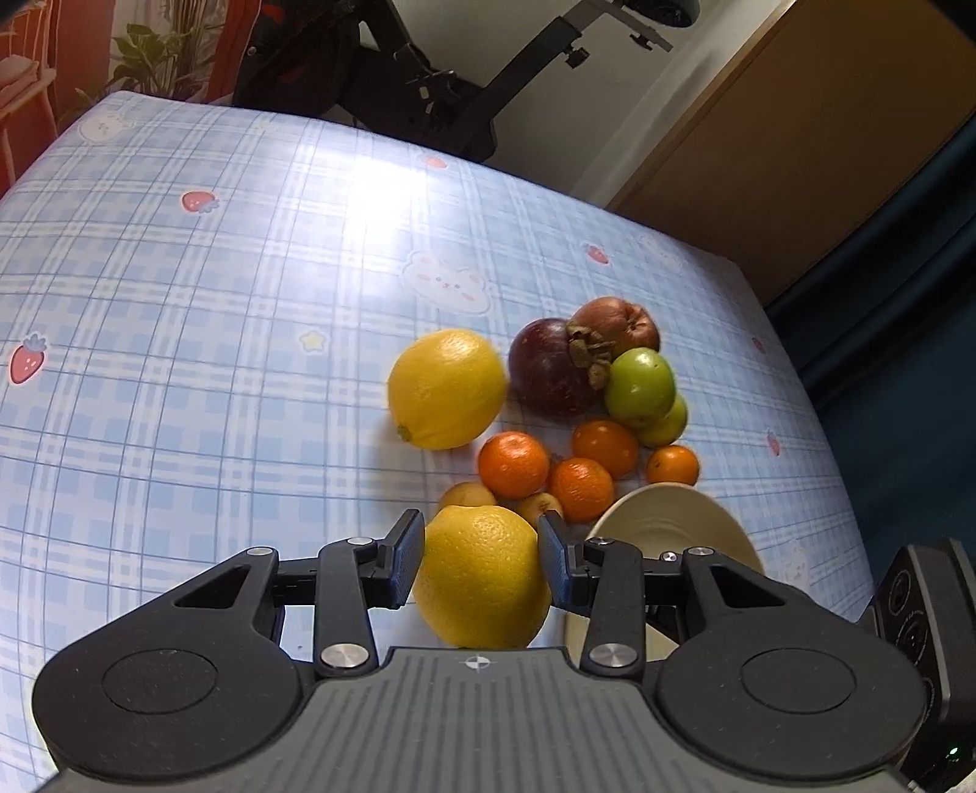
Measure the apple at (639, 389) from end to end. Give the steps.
Real span ≈ 4.6 cm
Opposite edges: (622, 422), (659, 353)
Span in the image = √((659 - 622)² + (422 - 353)²) = 78 px
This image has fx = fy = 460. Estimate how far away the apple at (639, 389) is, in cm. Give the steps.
Depth = focal length · real span / span in the image = 460 · 4.6 / 78 = 27.1 cm
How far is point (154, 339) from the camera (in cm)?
16.5
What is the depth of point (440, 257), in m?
0.276
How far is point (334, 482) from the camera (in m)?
0.178
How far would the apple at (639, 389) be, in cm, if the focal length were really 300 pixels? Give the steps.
Depth = focal length · real span / span in the image = 300 · 4.6 / 78 = 17.7 cm
